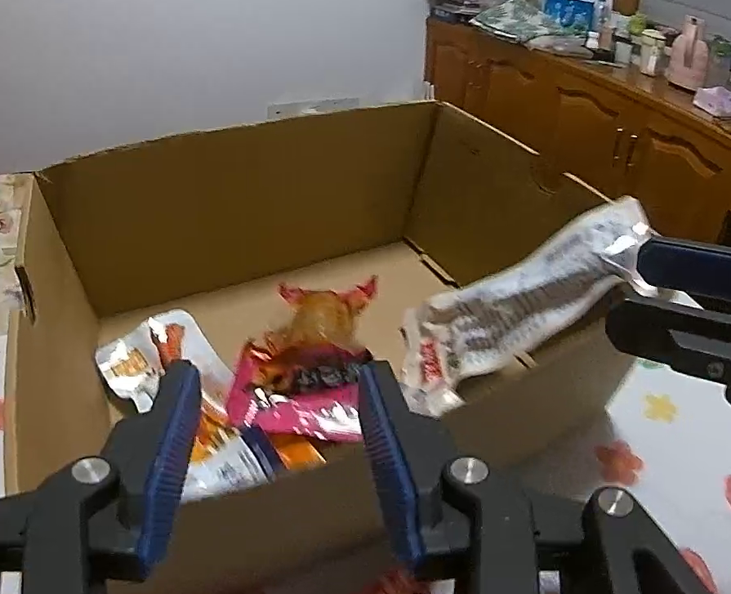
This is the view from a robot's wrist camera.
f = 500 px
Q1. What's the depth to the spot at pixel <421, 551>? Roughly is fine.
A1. 7 cm

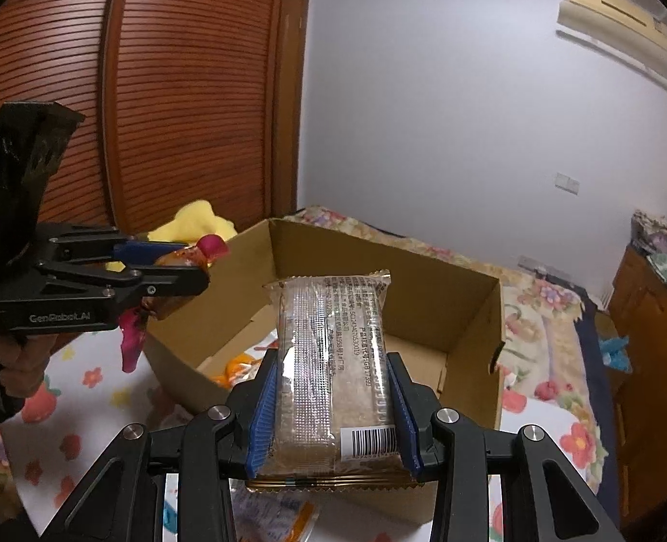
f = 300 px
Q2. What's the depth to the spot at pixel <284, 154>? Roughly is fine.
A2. 210 cm

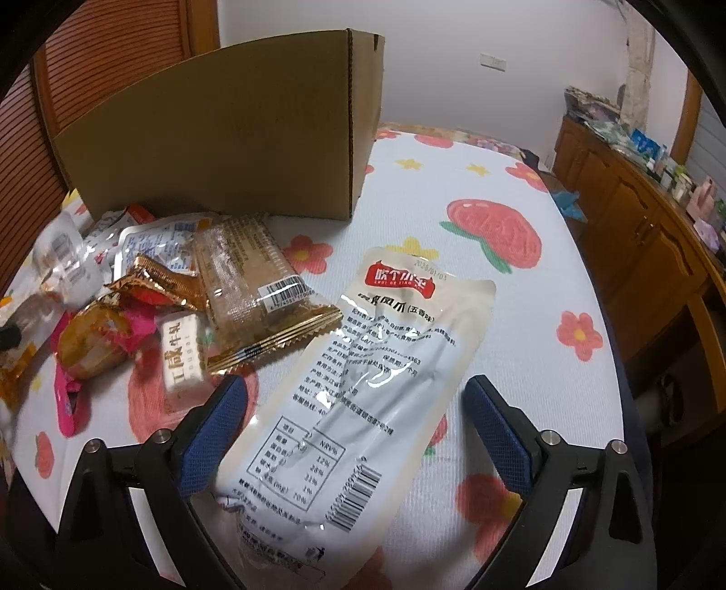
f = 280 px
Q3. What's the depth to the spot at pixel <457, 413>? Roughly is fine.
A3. 11 cm

